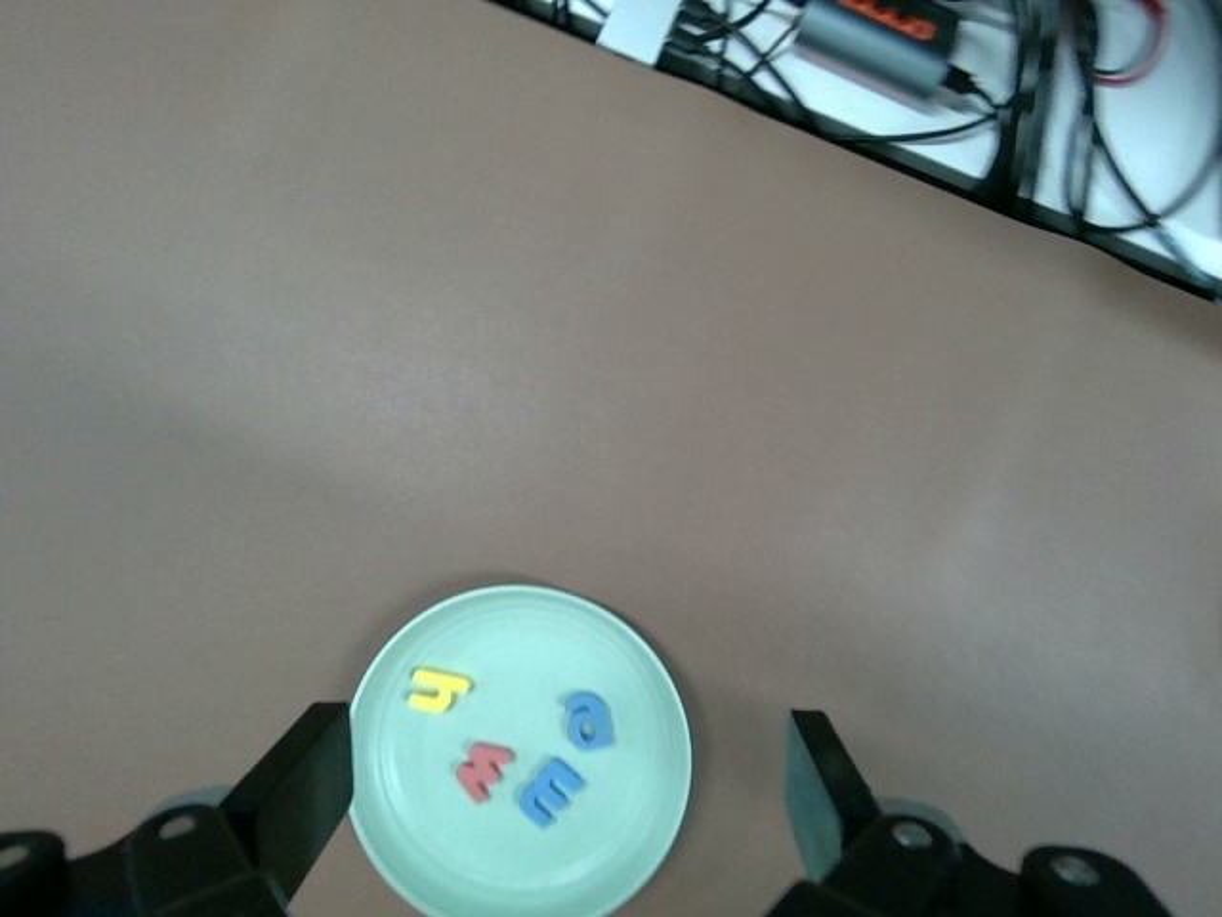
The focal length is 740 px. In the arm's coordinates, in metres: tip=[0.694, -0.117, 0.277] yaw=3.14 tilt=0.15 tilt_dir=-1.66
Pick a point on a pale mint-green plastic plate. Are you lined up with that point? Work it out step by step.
Pale mint-green plastic plate: at (531, 648)
Going straight down, the gripper lands at: (595, 605)
Offset right in the picture ≈ -0.039 m
Offset up in the picture ≈ -0.028 m
Picture right, in the arm's axes = (cos(yaw), sin(yaw)) = (cos(3.14), sin(3.14)) = (-1.000, 0.002)
Picture up, in the arm's axes = (-sin(yaw), cos(yaw)) = (-0.002, -1.000)
Move = offset right × picture right + offset up × picture up = -0.039 × (-1.000, 0.002) + (-0.028) × (-0.002, -1.000) = (0.039, 0.028) m
Target = tip + move = (0.694, -0.117) + (0.039, 0.028) = (0.733, -0.089) m
Distance to move = √(0.039² + 0.028²) = 0.048 m
Lined up (within 0.02 m)? 0.048 ≥ 0.02, so no
